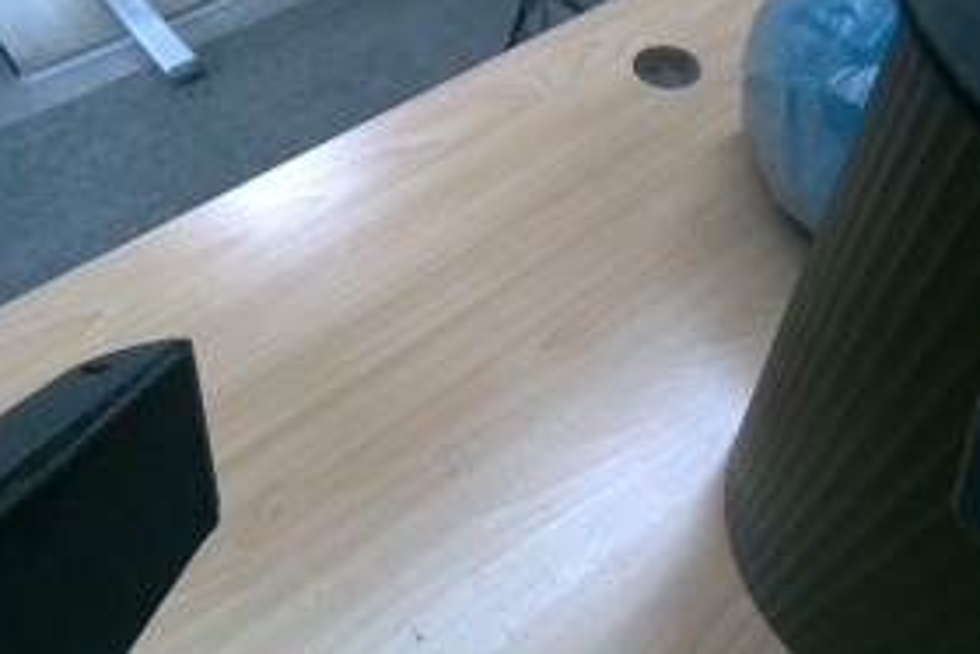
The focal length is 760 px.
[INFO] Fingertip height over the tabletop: 25 cm.
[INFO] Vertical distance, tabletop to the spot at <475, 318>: 0 cm.
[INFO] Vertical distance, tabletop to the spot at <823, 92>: 11 cm.
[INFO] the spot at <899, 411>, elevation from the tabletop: 17 cm.
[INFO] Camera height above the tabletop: 34 cm.
